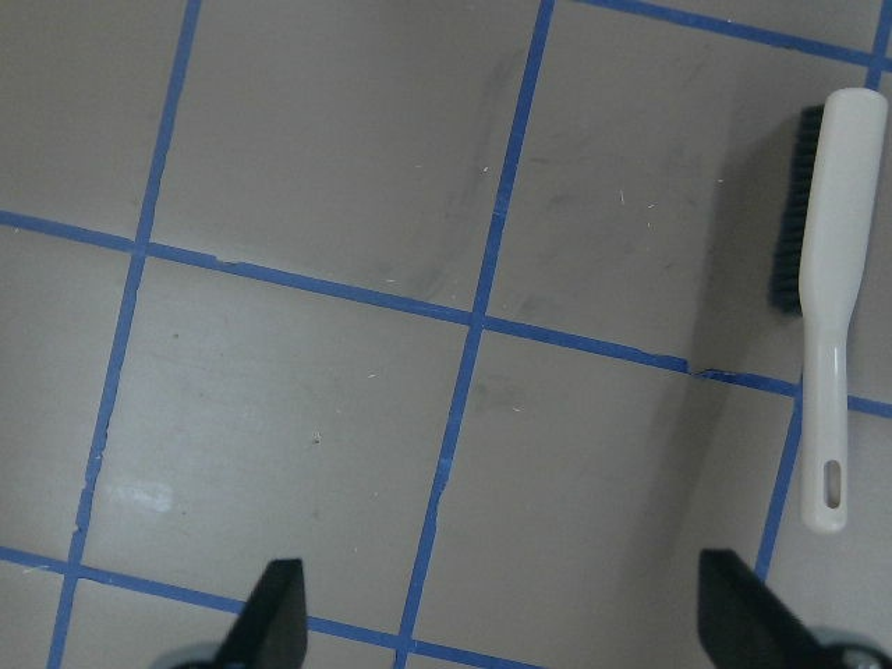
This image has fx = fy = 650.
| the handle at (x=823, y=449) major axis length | 12.3 centimetres |
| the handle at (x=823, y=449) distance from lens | 37.9 centimetres |
